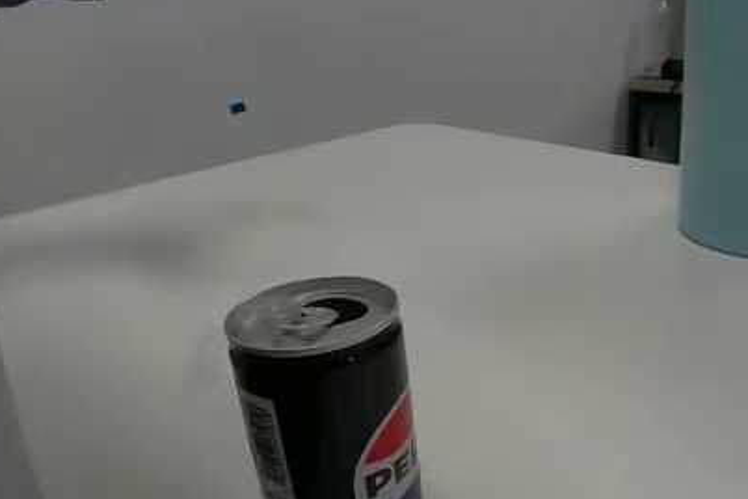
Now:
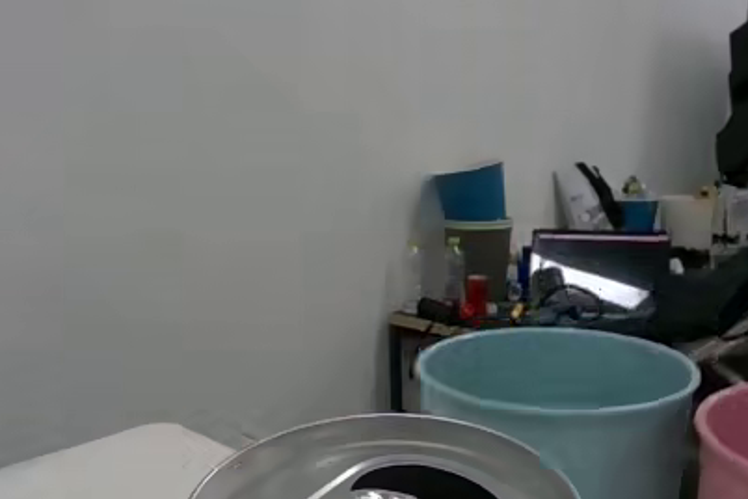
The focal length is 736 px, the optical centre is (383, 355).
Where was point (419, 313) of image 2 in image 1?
[663, 75]
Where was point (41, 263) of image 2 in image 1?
[297, 12]
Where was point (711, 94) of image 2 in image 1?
out of view
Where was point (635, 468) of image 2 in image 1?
out of view
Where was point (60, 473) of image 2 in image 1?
[332, 151]
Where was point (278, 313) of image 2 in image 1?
[515, 72]
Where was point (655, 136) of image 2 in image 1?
out of view
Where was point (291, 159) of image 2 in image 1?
out of view
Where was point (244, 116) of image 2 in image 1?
out of view
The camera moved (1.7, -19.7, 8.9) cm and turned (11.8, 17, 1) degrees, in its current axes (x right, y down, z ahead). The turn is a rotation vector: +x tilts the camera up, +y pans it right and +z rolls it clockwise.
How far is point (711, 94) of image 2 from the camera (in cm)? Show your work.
In image 1: out of view, so can't triangulate
Depth ≈ 340.8 cm
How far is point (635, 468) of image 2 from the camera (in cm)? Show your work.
In image 1: out of view, so can't triangulate
Depth ≈ 37.5 cm
